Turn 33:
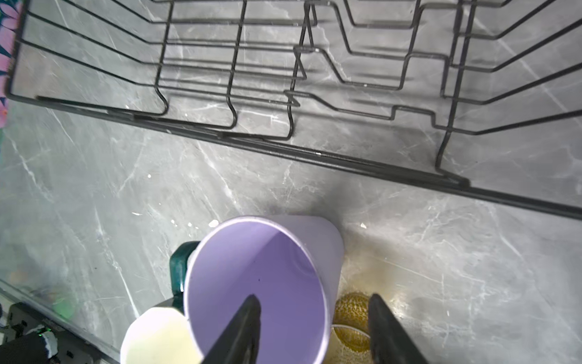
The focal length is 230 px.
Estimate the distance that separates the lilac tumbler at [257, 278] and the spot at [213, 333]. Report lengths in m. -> 0.058 m.
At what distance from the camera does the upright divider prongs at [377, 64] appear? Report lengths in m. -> 0.224 m.
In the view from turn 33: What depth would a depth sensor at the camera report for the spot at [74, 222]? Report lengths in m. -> 0.384 m.
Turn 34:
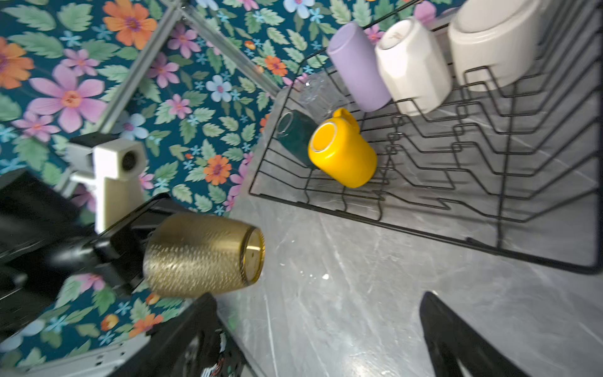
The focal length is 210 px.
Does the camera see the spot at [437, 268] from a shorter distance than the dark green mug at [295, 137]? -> Yes.
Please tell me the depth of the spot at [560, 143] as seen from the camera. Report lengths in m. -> 0.237 m.
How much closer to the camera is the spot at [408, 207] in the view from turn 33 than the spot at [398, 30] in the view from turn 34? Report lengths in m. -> 0.063 m.
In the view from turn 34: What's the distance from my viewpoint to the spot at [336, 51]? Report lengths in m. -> 0.335 m.
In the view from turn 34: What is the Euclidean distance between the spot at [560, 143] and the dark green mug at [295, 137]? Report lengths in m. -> 0.348 m.
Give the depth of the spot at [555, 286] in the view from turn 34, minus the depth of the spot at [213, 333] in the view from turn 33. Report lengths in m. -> 0.055 m.
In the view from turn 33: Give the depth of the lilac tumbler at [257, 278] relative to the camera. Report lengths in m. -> 0.200 m.
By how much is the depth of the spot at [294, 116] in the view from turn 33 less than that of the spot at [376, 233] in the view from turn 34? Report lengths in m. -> 0.089 m.
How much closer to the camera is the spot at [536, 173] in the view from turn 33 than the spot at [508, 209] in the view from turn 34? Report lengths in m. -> 0.065 m.
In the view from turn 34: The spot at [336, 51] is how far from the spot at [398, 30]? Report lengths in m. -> 0.094 m.
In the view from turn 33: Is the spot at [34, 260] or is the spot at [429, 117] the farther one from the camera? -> The spot at [34, 260].
